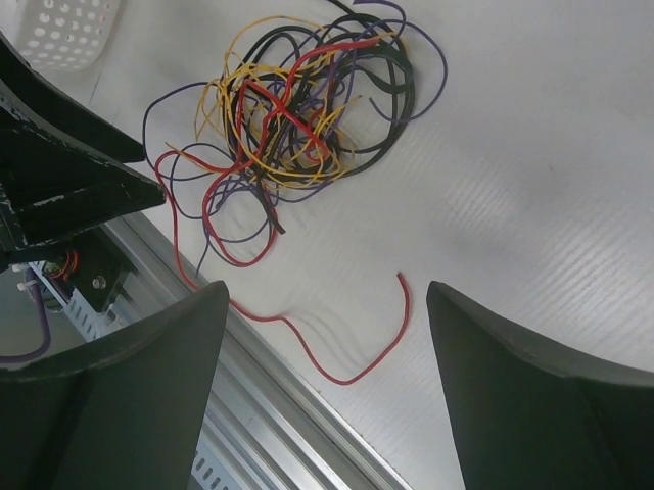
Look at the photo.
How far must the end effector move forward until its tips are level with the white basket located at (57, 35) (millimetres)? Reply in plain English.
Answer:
The fingertips would draw level with the white basket located at (57, 35) after a forward move of 268 millimetres.
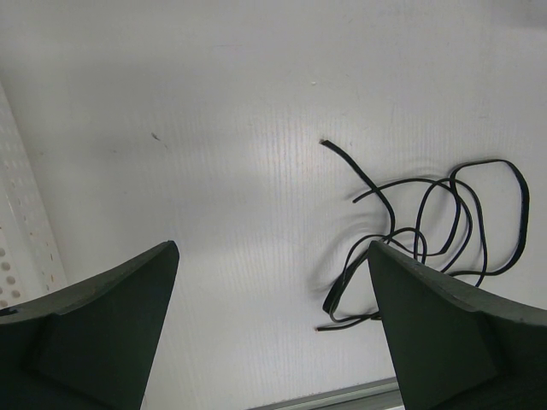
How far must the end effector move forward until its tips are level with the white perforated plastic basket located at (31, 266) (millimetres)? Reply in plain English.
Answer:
The fingertips would draw level with the white perforated plastic basket located at (31, 266) after a forward move of 10 millimetres.
